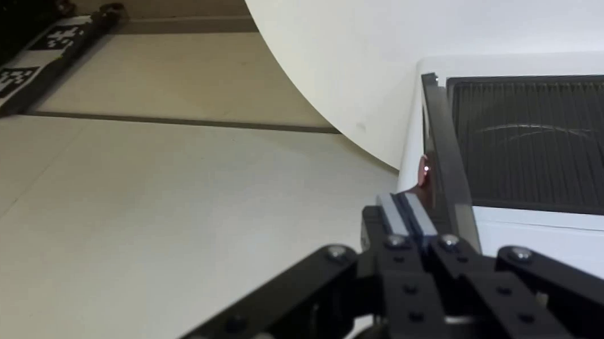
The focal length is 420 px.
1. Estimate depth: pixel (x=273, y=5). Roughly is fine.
566 millimeters
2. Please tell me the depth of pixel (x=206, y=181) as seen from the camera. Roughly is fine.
892 millimeters
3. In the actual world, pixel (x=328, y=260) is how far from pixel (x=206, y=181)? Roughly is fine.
804 millimeters
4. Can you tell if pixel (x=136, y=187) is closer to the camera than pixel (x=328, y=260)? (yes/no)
no
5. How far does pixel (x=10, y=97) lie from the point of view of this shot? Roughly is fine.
1285 millimeters
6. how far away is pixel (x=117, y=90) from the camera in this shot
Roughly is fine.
1233 millimeters
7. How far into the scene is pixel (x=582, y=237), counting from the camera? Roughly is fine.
327 millimeters
